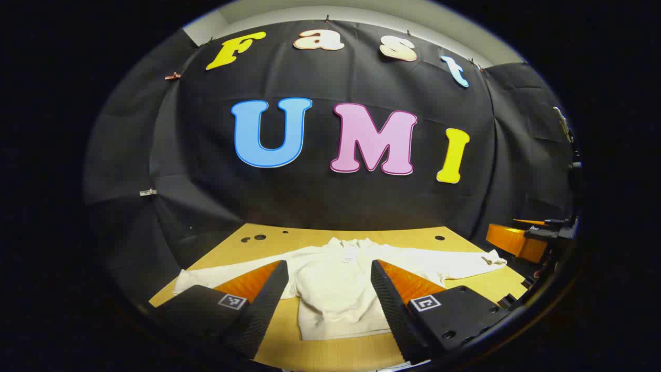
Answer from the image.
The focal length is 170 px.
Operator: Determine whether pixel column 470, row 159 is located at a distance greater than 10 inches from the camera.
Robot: yes
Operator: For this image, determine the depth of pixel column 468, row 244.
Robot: 54 centimetres
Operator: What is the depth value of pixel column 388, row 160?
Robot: 63 centimetres
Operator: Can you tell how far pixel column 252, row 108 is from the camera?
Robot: 55 centimetres
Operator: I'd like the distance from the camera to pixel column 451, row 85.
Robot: 51 centimetres
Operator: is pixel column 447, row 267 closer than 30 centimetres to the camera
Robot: no
